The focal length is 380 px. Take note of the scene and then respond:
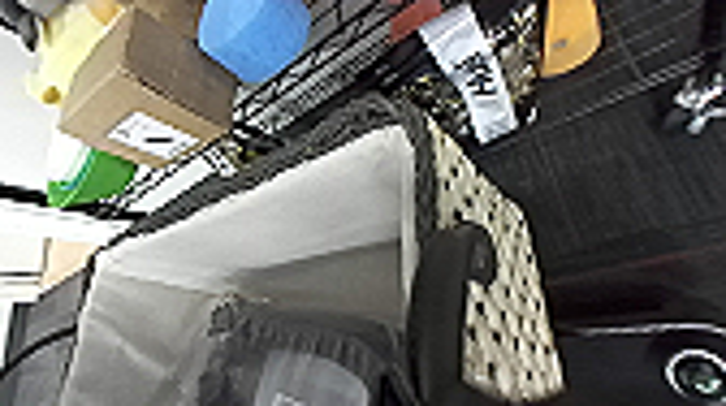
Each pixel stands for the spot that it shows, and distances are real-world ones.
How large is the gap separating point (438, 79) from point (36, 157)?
3.891 ft

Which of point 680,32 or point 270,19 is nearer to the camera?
point 270,19

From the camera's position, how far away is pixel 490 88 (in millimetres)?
540

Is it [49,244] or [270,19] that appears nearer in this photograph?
[270,19]

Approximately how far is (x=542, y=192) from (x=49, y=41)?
91.7cm

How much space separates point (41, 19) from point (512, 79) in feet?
2.636

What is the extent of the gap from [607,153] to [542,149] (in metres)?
0.105

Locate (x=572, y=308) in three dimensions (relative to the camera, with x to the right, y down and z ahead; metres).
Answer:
(0.370, 0.173, 0.632)

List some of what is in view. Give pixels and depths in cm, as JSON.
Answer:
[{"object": "blue block", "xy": [252, 32], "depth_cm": 38.2}]

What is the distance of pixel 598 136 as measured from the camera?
661 mm

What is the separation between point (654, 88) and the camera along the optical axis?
2.054 feet

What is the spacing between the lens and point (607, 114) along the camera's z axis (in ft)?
2.163

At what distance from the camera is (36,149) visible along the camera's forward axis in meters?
1.057

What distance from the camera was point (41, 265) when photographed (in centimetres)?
244.6

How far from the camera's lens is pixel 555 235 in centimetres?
67.1

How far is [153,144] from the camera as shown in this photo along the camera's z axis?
47.8 centimetres

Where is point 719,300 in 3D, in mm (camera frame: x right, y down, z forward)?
(516, 133, 526)

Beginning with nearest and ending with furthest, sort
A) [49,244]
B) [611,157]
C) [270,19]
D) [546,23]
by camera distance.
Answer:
1. [270,19]
2. [546,23]
3. [611,157]
4. [49,244]
